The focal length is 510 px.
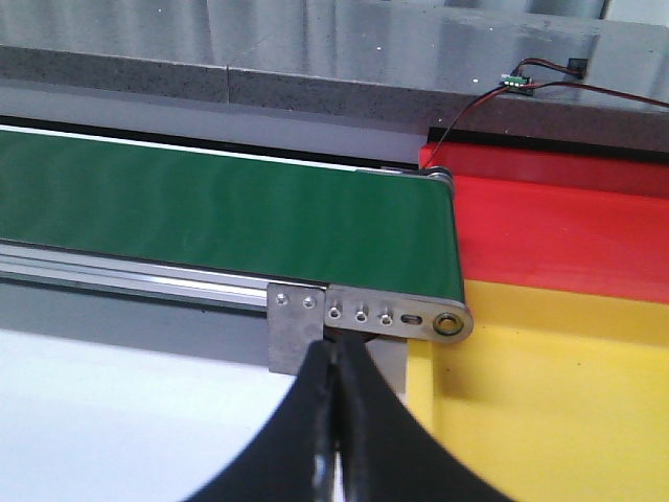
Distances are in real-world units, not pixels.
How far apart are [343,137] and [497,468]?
398mm

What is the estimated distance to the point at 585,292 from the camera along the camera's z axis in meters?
0.35

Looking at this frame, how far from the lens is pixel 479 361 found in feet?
1.10

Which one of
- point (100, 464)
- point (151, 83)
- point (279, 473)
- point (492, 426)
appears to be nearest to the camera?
point (279, 473)

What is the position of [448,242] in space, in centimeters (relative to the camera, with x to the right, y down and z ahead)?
(7.6, 0.2, 33.1)

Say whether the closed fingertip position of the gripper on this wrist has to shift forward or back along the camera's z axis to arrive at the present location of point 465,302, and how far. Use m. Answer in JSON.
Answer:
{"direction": "forward", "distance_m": 0.165}

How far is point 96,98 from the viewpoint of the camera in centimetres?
59.8

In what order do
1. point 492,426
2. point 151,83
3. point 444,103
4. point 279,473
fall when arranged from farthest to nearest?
point 151,83 > point 444,103 > point 492,426 > point 279,473

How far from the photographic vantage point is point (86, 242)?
30.7 centimetres

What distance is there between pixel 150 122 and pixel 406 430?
23.62 inches

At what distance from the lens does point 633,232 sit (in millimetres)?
487

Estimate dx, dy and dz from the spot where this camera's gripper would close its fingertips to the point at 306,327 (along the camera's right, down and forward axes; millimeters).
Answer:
(-17, 20, 183)

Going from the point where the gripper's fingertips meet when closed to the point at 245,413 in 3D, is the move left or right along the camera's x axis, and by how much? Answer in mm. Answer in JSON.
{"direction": "left", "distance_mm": 52}

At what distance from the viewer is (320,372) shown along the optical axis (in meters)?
0.10

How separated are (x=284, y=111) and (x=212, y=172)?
0.20 m

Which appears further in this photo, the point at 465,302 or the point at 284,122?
the point at 284,122

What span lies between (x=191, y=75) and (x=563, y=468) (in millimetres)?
488

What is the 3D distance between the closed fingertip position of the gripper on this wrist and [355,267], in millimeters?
187

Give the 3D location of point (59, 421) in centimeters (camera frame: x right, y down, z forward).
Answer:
(-15.0, 10.1, 28.6)

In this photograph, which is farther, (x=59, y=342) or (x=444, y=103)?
(x=444, y=103)

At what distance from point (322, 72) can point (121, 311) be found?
32.5cm

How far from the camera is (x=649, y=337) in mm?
356

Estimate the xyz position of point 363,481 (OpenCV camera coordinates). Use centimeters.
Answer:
(0.4, 3.1, 6.5)

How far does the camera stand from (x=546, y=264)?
43.5 cm

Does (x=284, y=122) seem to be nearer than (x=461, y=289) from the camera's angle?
No

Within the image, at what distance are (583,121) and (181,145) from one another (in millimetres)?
441

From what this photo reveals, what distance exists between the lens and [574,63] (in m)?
0.60
